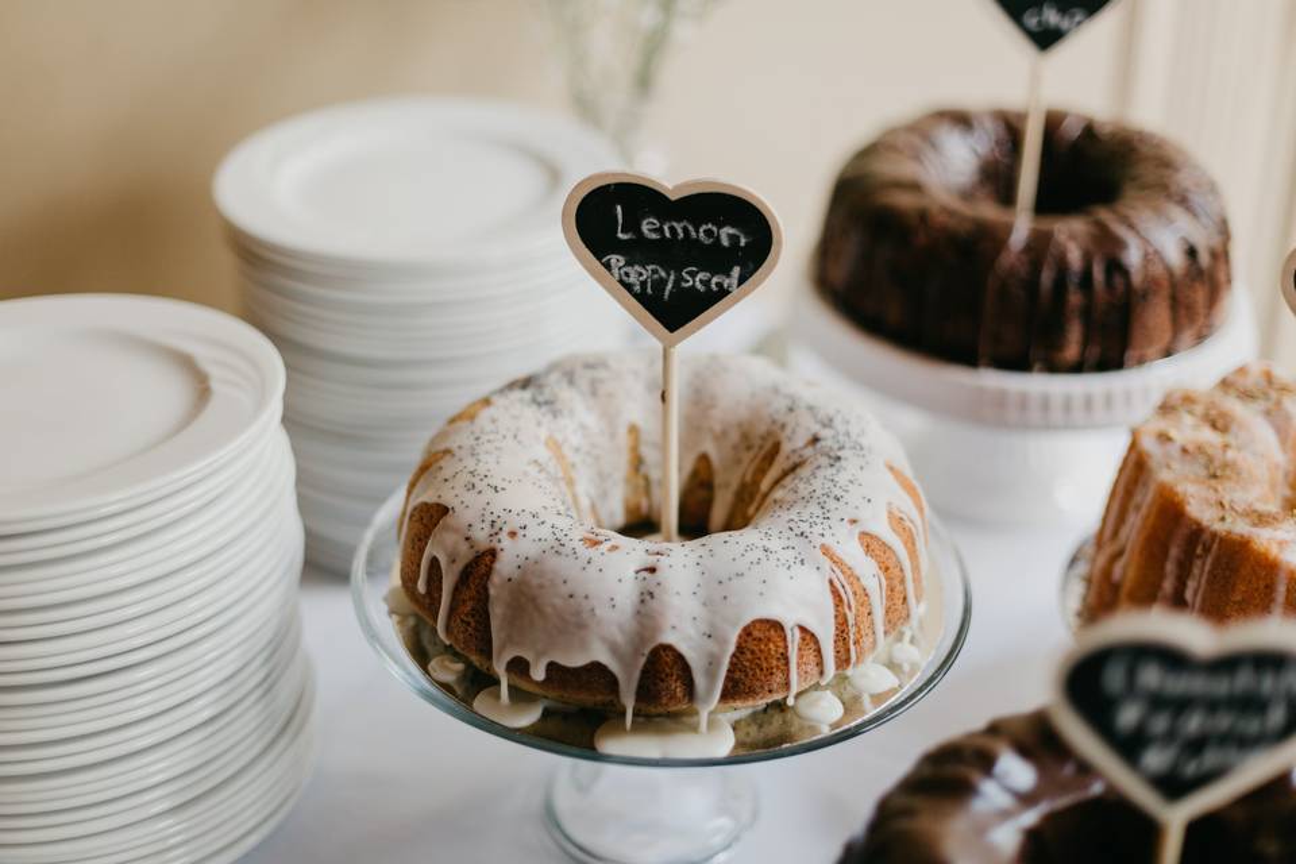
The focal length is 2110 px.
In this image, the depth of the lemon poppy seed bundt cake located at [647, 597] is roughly 94.5 centimeters.
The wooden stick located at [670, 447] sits 103.2 centimeters from the camera.
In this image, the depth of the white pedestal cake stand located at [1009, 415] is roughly 123.4 centimeters.
